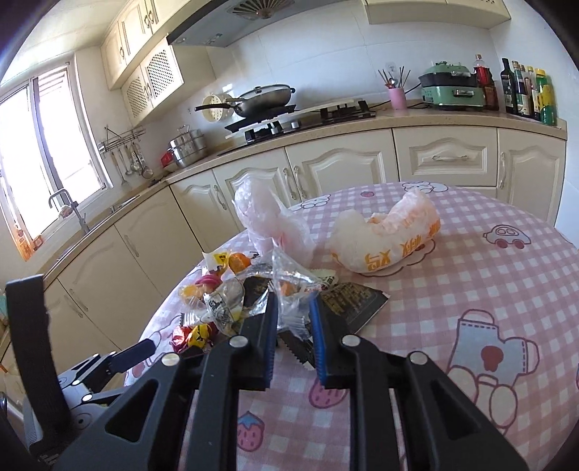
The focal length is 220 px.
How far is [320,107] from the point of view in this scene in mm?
794

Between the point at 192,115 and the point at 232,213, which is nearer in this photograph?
the point at 232,213

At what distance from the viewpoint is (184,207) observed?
1.248 m

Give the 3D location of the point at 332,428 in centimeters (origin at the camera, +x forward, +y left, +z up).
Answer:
(10.4, -2.6, -11.9)

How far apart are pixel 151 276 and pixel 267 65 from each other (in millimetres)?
1451

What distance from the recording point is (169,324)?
9.06 inches

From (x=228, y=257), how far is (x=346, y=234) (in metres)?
0.136

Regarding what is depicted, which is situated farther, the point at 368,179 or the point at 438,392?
the point at 368,179

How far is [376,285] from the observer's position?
0.648 ft

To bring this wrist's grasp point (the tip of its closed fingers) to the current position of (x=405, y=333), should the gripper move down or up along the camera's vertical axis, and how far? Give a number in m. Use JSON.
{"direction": "down", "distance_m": 0.033}

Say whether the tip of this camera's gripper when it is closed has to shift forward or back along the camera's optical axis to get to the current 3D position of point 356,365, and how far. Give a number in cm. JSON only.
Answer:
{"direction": "back", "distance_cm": 6.3}

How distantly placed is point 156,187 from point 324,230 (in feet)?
3.930

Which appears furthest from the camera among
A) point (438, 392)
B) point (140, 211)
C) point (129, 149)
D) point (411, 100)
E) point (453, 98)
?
point (129, 149)

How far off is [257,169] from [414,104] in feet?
2.906

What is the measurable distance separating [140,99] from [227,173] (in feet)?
3.896

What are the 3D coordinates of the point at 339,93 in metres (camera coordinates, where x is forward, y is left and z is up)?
(1.048, -0.270, 0.848)

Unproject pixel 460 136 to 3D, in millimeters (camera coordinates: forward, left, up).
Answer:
(516, -559, 352)

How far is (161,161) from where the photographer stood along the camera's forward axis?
1.614 metres

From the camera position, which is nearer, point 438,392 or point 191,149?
point 438,392

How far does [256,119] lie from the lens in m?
0.953

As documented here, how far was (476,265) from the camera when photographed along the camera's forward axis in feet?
0.539

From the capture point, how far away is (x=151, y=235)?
108.3 centimetres

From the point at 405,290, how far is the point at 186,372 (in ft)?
0.596

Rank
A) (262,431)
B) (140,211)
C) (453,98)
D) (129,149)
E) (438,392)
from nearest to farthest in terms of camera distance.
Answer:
1. (438,392)
2. (262,431)
3. (453,98)
4. (140,211)
5. (129,149)

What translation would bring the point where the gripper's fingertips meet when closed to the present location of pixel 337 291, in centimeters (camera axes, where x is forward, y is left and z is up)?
(5.1, -3.6, -0.4)

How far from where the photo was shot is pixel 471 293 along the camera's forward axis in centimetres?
14.6

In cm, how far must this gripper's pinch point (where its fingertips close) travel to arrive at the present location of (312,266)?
12.3
